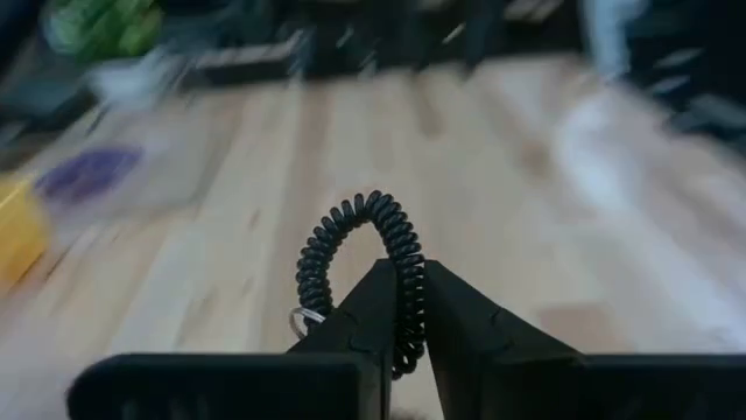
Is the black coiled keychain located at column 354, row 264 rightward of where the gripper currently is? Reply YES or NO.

NO

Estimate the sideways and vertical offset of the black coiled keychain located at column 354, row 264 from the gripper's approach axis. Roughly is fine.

left by 1 inch, down by 3 inches

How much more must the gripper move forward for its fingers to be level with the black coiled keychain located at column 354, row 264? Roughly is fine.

6 inches

